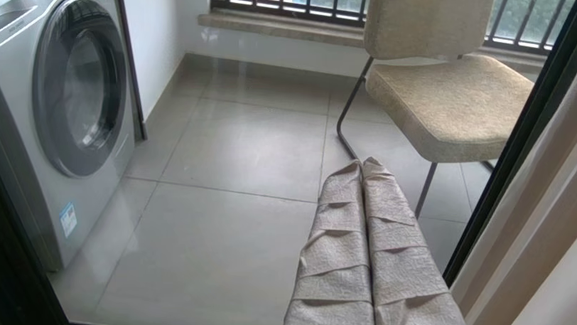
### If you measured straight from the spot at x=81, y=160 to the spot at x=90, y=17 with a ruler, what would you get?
0.38 m

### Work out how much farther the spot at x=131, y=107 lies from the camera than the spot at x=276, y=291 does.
0.27 m

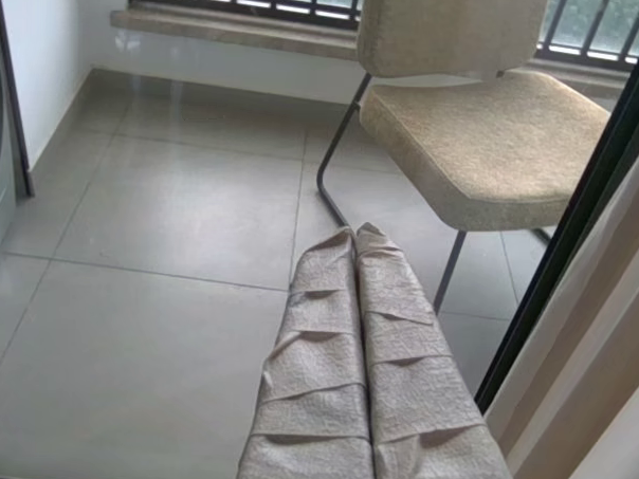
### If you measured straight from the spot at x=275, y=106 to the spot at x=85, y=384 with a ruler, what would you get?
1.15 m

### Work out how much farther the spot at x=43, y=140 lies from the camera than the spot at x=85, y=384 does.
0.43 m

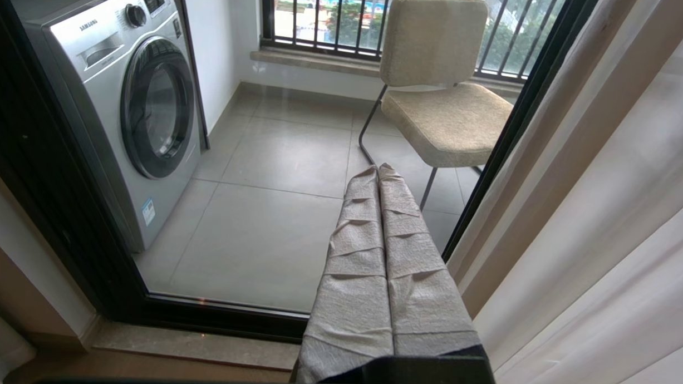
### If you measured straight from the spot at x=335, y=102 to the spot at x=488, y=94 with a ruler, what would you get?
0.88 m

